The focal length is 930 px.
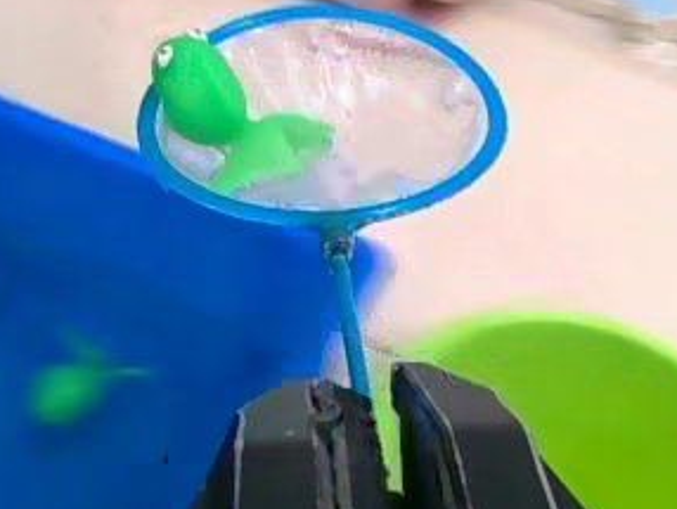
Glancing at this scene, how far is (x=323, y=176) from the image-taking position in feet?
0.590

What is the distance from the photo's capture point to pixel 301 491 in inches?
2.65

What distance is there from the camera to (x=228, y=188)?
177mm

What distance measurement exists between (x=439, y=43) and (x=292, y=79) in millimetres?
33

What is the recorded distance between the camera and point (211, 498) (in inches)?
2.70

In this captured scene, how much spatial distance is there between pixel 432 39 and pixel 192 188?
0.064 meters

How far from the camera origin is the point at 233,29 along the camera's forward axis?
20.3 centimetres

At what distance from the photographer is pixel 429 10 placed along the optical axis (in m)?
0.562

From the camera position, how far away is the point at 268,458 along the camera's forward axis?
2.81 inches

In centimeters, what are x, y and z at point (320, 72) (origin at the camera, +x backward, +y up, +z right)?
(-19.9, 3.8, -0.4)

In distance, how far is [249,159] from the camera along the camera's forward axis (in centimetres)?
18.2

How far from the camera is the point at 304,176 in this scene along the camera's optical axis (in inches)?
7.07

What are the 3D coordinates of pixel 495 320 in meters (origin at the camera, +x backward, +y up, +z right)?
(-0.228, -0.016, 0.038)

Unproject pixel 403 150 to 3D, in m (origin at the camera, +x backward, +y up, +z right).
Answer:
(-0.185, 0.020, 0.013)
